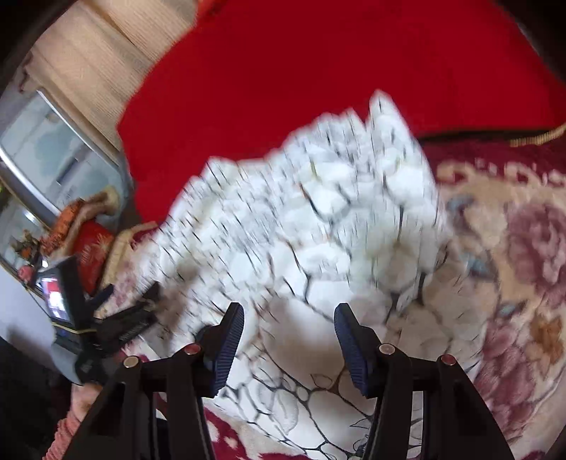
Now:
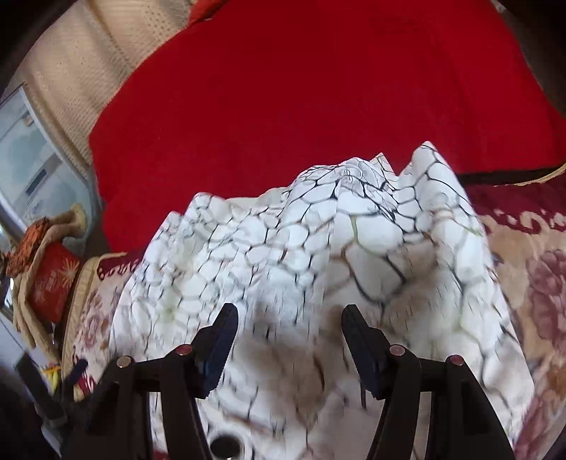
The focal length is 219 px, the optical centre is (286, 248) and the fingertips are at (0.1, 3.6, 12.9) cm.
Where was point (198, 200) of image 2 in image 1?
[213, 166]
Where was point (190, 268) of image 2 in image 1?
[206, 220]
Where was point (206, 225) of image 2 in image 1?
[218, 184]
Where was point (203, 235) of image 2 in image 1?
[218, 193]
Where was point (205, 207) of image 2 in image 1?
[217, 170]
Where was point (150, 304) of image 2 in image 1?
[174, 259]
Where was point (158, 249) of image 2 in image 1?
[182, 207]
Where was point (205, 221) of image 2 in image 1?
[217, 181]
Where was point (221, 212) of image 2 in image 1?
[232, 174]
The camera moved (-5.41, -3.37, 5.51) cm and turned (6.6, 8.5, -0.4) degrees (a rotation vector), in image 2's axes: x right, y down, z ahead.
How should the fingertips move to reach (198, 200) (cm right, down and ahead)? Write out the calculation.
Match in image 1: (213, 166)
Lens distortion: too large to triangulate
Depth ≈ 27.2 cm
Right of the camera ≈ -11.8 cm
Down from the camera ≈ -6.5 cm
From the fingertips = (right, down, depth) - fingertips = (-11.8, -6.5, 27.2) - (0.1, 3.6, 12.9) = (-11.9, -10.1, 14.3) cm
If I closed now, would that point be between the fingertips? no
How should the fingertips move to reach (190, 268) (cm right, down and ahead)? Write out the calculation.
Match in image 1: (206, 220)
Lens distortion: too large to triangulate
Depth ≈ 24.9 cm
Right of the camera ≈ -11.7 cm
Down from the camera ≈ 2.3 cm
From the fingertips = (right, down, depth) - fingertips = (-11.7, 2.3, 24.9) - (0.1, 3.6, 12.9) = (-11.8, -1.3, 12.0) cm
If I closed now, would that point be between the fingertips? no
